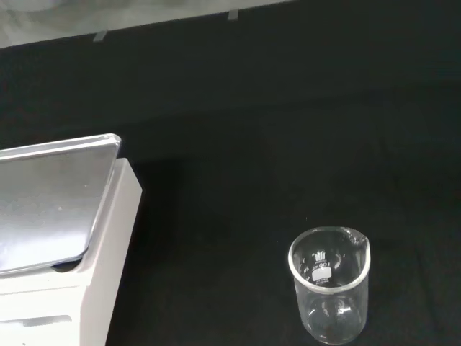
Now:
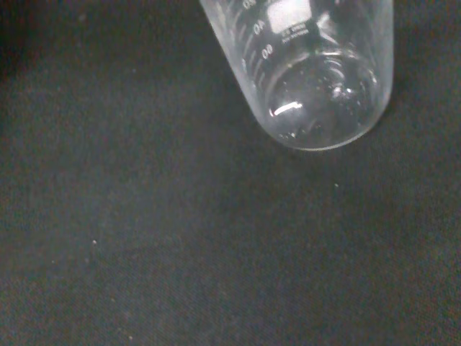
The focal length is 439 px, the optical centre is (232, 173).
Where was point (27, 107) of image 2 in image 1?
[167, 285]
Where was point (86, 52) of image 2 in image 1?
[203, 258]
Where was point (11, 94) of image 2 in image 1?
[157, 275]
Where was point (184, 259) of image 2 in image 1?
out of view
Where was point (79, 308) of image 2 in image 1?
out of view
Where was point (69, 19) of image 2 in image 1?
[192, 234]
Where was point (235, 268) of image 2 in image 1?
out of view
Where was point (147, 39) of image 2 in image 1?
[239, 258]
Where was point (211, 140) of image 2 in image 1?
[275, 326]
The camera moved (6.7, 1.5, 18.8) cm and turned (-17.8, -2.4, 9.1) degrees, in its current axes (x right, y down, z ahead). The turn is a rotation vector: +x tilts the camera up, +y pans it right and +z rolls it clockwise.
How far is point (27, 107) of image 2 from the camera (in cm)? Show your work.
Match in image 1: (167, 285)
Lens distortion: small
Without the rotation = (167, 285) rotated by (17.8, 2.4, -9.1) degrees = (195, 154)
Shift in x = 195 − 27 = 168 px
Pixels from centre = 195 − 232 = -37 px
Depth = (focal length × move right − pixels from centre × move ahead) / shift = (439 × 6.7 − (-37) × 18.8) / 168 = (2941.3 − (-695.6)) / 168 = 3636.9 / 168 = 21.6 cm
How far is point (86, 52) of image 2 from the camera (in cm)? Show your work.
Match in image 1: (203, 258)
Lens distortion: small
Without the rotation = (203, 258) rotated by (17.8, 2.4, -9.1) degrees = (225, 123)
Shift in x = 225 − 86 = 139 px
Pixels from centre = 225 − 232 = -7 px
Depth = (focal length × move right − pixels from centre × move ahead) / shift = (439 × 6.7 − (-7) × 18.8) / 139 = (2941.3 − (-131.6)) / 139 = 3072.9 / 139 = 22.1 cm
